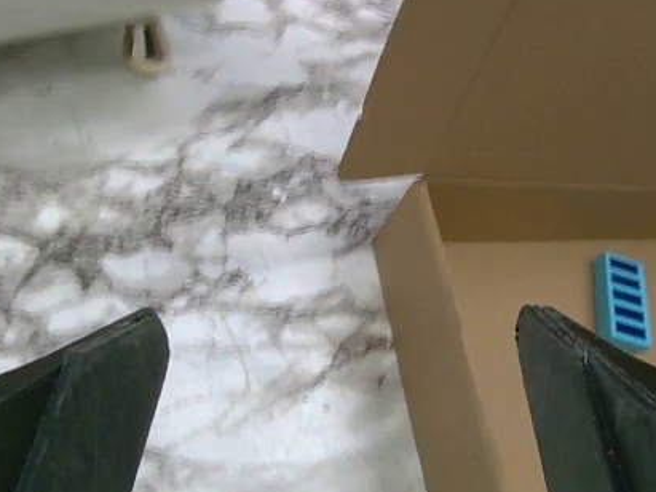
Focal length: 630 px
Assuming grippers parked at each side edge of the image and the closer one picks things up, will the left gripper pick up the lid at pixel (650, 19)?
no
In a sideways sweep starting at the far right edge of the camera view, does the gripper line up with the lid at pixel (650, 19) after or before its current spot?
before
